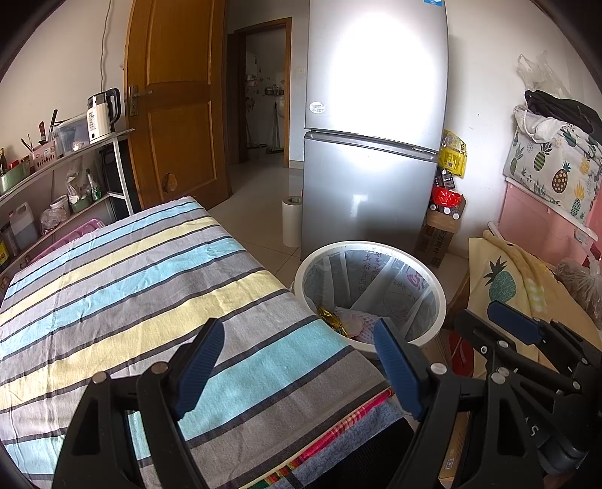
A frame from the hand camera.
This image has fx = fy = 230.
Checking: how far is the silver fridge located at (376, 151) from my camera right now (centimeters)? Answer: 66.2 cm
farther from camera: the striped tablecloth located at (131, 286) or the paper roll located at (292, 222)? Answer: The paper roll
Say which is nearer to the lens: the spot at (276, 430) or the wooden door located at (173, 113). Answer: The spot at (276, 430)
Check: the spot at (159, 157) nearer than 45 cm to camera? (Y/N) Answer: N
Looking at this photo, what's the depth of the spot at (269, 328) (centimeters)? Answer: 22.1 cm
